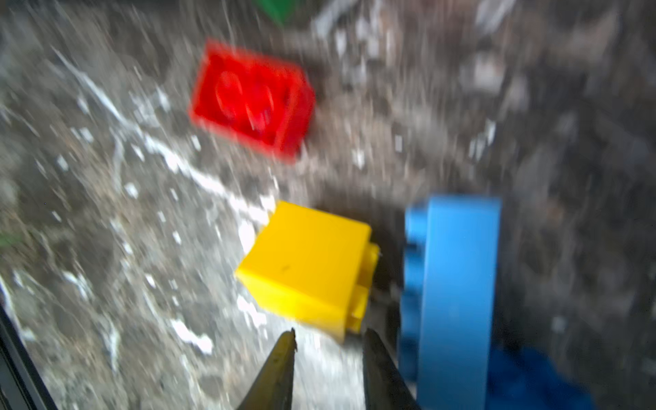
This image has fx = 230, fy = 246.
Lateral offset, tool tip to the yellow brick at pixel [304, 263]?
0.7 centimetres to the left
How much should the hand move in the plane perpendicular to the gripper's axis to point right at the light blue brick at pixel [457, 284]?
4.0 centimetres to the right, then 3.8 centimetres up
In the gripper frame, how far must I translate up or down so I'm aligned with the yellow brick at pixel [304, 263]?
3.9 centimetres up
